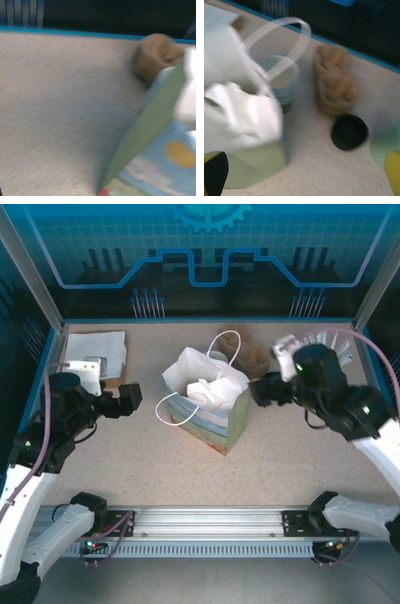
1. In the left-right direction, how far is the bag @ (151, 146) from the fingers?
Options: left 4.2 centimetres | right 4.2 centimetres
right 4.2 centimetres
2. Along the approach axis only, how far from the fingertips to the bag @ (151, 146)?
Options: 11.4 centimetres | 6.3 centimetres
11.4 centimetres
